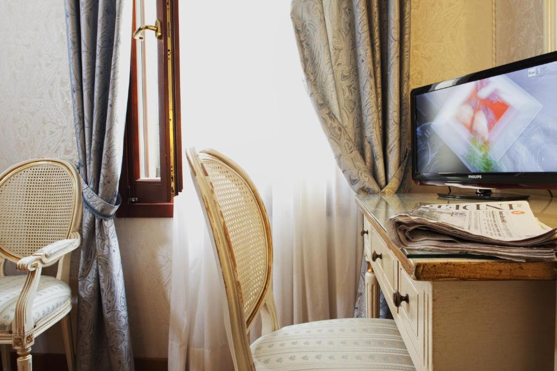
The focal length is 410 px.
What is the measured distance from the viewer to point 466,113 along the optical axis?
138 centimetres

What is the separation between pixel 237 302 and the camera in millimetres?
847

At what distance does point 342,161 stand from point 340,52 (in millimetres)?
474

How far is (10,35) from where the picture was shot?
6.90ft

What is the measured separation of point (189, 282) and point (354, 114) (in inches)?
43.4

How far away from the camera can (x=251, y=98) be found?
6.29 feet

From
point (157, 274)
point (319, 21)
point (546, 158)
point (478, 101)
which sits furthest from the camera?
point (157, 274)

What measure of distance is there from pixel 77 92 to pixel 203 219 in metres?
0.83

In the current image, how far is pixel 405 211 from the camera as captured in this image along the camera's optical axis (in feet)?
3.83

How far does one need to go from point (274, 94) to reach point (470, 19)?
0.93 m

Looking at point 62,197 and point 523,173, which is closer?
point 523,173

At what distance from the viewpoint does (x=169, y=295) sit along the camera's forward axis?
6.79ft

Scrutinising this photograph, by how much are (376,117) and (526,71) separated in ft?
2.16

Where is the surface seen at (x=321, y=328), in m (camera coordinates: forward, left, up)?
(1.15, -0.12, -0.40)

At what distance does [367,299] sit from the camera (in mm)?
1505

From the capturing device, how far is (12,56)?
6.92ft

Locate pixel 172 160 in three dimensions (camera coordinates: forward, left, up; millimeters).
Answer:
(1716, 448, 105)

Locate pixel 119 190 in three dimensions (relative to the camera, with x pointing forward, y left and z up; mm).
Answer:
(2064, 804, -25)

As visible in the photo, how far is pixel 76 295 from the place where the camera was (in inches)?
84.0

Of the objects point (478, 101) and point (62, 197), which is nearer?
point (478, 101)

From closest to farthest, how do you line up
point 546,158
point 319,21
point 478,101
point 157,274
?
point 546,158, point 478,101, point 319,21, point 157,274

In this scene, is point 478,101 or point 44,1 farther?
point 44,1

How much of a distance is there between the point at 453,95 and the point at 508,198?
400mm
